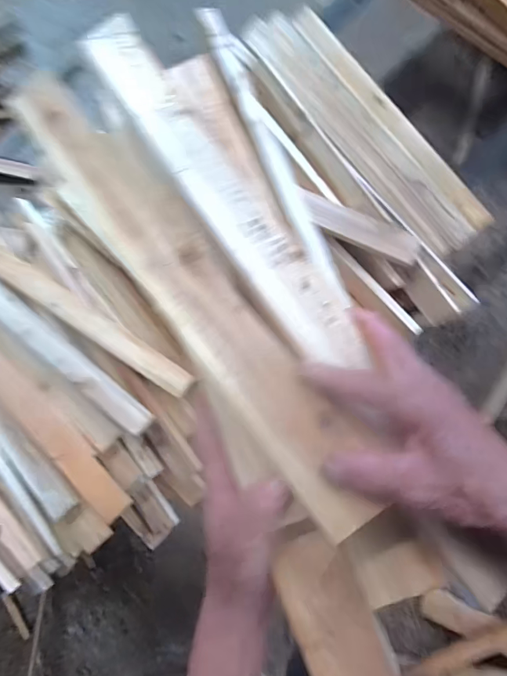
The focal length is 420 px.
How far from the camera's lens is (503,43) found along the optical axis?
647mm

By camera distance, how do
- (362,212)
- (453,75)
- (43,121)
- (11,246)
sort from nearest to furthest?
(43,121), (362,212), (11,246), (453,75)

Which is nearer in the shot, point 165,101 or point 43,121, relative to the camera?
point 165,101

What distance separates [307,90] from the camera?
67.7 cm

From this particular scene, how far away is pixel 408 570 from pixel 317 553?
5.8 cm

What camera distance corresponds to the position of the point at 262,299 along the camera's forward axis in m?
0.287

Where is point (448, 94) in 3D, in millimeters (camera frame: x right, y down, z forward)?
(393, -490, 834)

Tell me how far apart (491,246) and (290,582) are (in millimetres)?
809

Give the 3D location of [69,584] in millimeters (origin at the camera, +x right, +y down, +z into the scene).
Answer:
(-413, 552, 932)

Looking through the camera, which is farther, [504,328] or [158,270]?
[504,328]

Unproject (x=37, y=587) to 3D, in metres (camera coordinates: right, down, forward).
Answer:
(-0.337, 0.389, 0.650)

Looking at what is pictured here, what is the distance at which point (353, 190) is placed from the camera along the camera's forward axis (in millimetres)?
625

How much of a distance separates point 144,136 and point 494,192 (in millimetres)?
761

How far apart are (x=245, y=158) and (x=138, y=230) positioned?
0.119 meters

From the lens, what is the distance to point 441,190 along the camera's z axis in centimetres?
66.9

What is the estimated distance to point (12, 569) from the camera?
632mm

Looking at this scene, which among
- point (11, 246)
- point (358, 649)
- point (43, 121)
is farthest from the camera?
point (11, 246)

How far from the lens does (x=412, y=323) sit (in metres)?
0.604

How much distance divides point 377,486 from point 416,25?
37.49 inches

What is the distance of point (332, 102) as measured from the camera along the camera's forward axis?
679 mm

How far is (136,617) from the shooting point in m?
0.933

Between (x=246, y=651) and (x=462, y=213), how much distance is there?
0.651 meters
